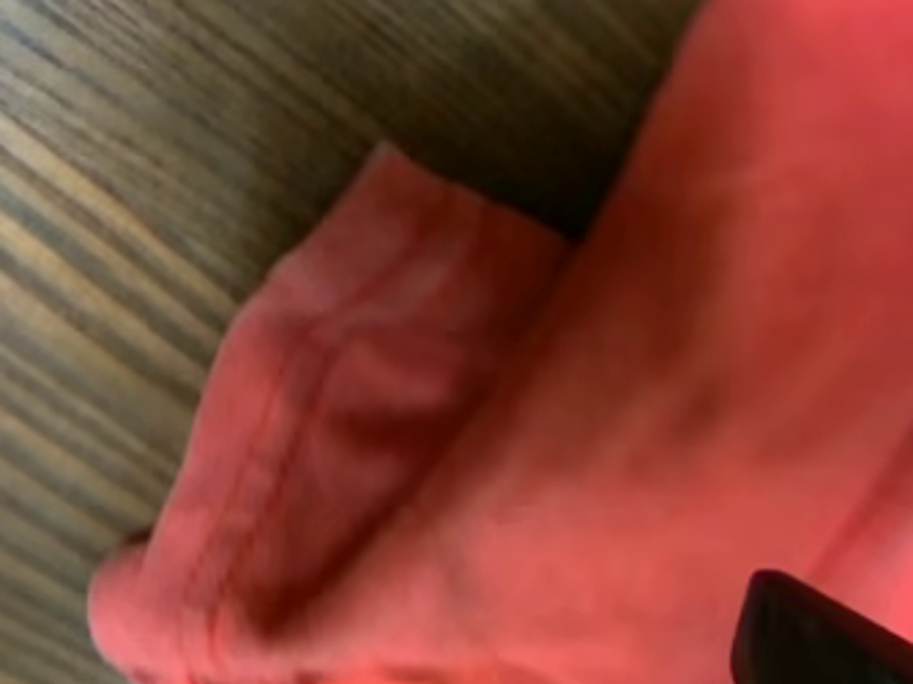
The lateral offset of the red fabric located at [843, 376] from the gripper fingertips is 3.1 inches right.
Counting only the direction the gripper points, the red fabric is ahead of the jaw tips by 1.7 inches.
